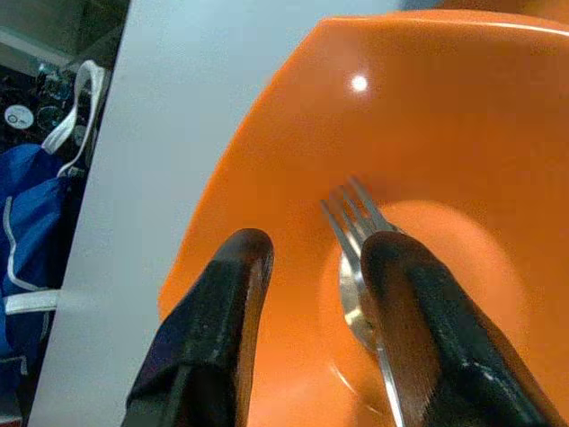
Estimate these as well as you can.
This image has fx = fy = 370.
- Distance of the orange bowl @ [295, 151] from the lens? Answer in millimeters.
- 142 mm, roughly.
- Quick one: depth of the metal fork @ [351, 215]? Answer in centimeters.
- Estimated at 15.0 cm.
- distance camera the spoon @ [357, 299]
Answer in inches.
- 5.8 in, roughly.
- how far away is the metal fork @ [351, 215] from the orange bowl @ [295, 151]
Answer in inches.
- ~1.4 in
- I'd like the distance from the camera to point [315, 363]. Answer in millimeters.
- I'd estimate 151 mm.
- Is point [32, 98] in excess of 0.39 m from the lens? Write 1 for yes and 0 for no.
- 1
